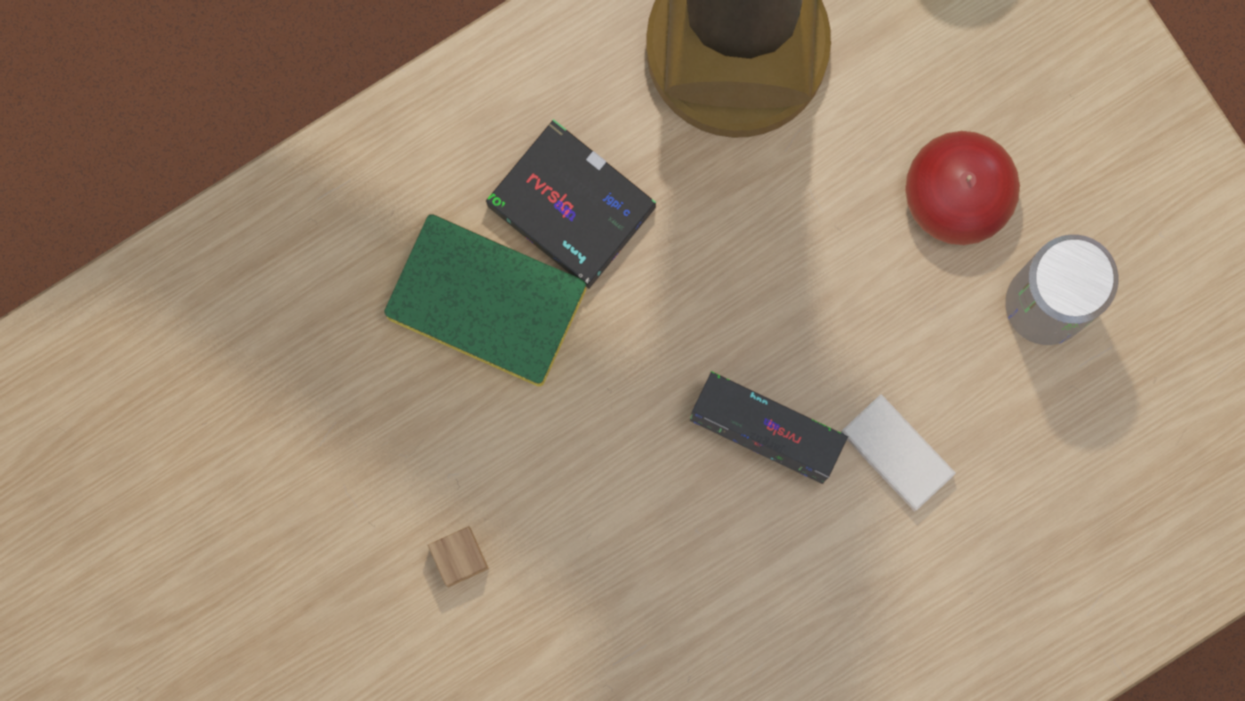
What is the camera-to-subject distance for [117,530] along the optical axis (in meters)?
2.07

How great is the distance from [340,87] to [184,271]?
3.133ft

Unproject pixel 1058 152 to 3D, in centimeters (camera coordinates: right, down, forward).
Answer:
(27.6, -12.5, 209.0)

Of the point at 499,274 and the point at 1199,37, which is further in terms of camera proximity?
the point at 1199,37

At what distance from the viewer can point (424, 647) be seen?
2.06m

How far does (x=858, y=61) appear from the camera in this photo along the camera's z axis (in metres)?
2.10

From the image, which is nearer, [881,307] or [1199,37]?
[881,307]

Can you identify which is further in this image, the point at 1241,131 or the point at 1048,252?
the point at 1241,131

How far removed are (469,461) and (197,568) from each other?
18.2 cm

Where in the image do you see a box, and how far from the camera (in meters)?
(571,204), 2.058 meters

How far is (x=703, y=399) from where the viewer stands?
78.77 inches

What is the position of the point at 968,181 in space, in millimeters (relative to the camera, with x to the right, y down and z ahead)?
(212, -103, 2022)

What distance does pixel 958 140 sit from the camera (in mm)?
2035

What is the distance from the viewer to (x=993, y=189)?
2.02 m

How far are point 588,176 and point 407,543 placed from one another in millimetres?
255

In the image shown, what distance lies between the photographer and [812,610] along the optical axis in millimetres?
2061

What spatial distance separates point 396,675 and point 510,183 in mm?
315

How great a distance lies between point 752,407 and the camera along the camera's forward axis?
2.00m
